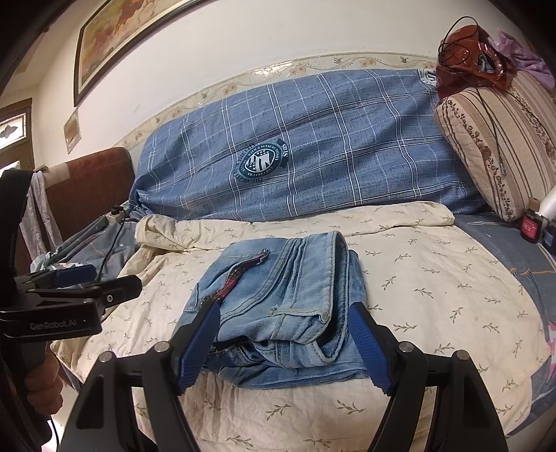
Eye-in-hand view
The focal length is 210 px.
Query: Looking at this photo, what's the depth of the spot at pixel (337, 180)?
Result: approx. 19.7 in
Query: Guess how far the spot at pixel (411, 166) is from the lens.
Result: approx. 16.7 in
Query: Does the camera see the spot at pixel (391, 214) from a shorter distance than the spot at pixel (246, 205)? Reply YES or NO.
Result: YES
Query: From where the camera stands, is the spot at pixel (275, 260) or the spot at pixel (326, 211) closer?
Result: the spot at pixel (275, 260)
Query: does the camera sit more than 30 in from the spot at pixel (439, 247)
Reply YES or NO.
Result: NO
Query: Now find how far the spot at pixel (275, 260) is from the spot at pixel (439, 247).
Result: approx. 10.6 in
